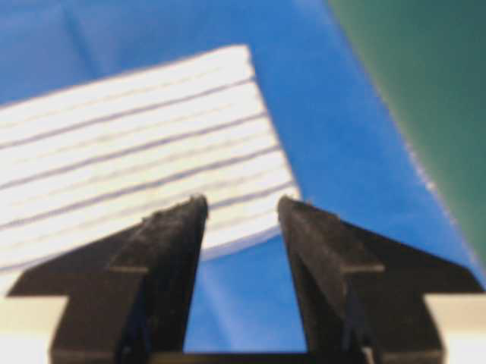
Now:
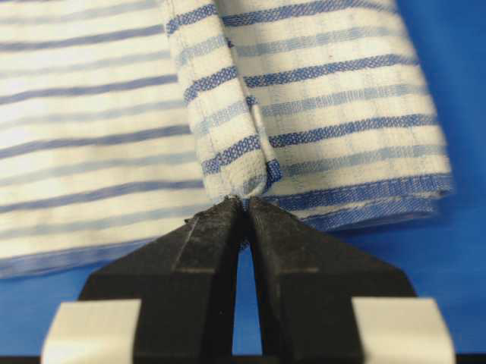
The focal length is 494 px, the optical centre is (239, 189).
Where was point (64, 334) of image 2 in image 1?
on the gripper
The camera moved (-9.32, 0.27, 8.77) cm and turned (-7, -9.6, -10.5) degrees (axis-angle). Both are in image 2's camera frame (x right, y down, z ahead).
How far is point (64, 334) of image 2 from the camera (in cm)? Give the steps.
Match in image 1: it moves with the camera, so can't triangulate
Estimated depth: about 7.0 cm
